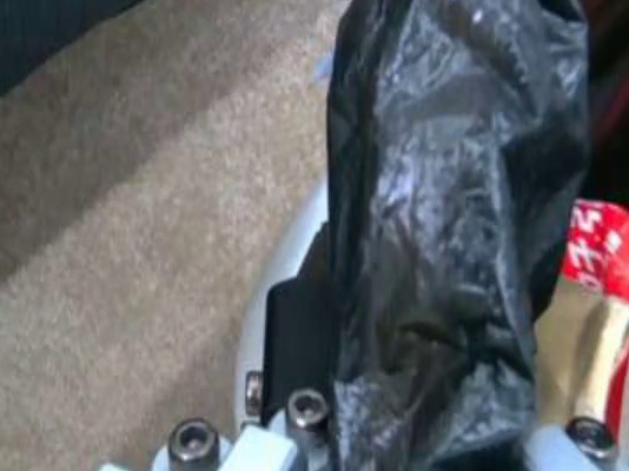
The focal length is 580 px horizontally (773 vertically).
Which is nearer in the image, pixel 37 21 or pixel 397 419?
pixel 397 419

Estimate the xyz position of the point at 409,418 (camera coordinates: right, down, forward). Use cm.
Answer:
(1.4, 2.1, 8.5)

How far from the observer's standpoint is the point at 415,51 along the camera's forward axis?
93 mm

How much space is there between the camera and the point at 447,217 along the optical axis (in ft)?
0.273

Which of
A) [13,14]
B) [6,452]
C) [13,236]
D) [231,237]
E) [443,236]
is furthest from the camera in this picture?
[231,237]

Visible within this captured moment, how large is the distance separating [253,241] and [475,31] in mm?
404

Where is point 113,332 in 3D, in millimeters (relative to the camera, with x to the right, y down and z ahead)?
(-151, 55, 420)

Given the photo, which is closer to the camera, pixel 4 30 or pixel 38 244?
pixel 4 30

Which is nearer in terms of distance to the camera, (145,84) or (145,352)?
(145,352)

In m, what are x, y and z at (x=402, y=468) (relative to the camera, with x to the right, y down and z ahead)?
(0.013, 0.026, 0.084)

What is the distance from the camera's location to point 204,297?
0.455m

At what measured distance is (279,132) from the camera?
20.87 inches

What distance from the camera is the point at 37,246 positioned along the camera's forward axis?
41.9 centimetres

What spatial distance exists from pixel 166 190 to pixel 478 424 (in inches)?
16.51

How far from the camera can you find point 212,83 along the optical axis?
0.521 m

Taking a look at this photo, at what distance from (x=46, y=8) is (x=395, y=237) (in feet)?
0.685

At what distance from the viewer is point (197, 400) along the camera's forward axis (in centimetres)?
42.7

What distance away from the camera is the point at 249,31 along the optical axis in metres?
0.553

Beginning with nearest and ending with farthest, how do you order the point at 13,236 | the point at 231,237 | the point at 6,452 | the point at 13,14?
the point at 13,14 → the point at 6,452 → the point at 13,236 → the point at 231,237

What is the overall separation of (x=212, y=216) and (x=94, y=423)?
157 mm

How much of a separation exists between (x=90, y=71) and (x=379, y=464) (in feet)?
1.511

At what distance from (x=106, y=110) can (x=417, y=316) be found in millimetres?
442

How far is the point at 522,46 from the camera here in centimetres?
8.8
